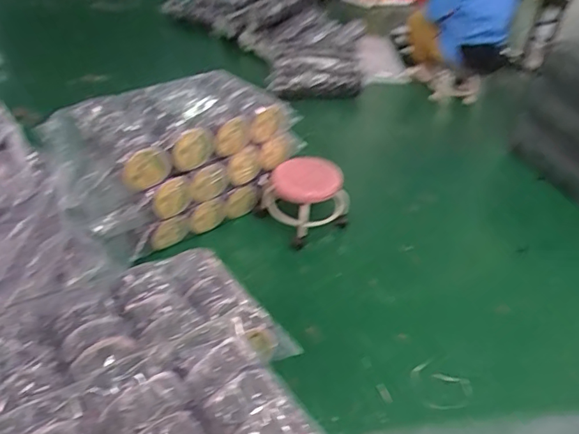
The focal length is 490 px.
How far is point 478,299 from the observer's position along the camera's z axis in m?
1.749

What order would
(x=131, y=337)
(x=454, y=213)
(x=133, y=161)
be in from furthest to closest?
1. (x=454, y=213)
2. (x=133, y=161)
3. (x=131, y=337)

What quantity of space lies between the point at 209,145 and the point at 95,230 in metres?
0.457

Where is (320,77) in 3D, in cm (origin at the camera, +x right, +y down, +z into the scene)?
(16.9, -76.9, 268.3)

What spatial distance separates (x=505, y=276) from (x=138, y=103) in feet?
4.810

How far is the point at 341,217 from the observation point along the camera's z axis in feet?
6.378

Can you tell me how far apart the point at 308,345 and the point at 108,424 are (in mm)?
804

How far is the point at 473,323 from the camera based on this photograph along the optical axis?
1669 millimetres

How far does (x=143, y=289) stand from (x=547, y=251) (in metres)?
1.568

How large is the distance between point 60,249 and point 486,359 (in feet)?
4.562

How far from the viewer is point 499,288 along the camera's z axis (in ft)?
5.867

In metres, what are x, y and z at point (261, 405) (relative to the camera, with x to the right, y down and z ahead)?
(-0.051, 0.344, 0.888)

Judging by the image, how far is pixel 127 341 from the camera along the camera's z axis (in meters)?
1.164

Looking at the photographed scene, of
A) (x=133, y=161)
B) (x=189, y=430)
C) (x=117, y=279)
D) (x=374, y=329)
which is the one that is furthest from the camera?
(x=374, y=329)

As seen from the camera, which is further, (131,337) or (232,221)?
(232,221)

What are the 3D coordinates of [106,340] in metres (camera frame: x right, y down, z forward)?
(-0.434, 0.292, 1.152)

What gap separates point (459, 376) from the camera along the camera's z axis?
1519 millimetres

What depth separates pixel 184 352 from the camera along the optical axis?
972mm

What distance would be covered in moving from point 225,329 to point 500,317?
1.109 metres

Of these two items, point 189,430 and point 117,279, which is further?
point 117,279

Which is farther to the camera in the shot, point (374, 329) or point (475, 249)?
point (475, 249)

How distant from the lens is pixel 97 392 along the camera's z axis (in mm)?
894

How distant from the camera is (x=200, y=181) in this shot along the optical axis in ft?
5.705
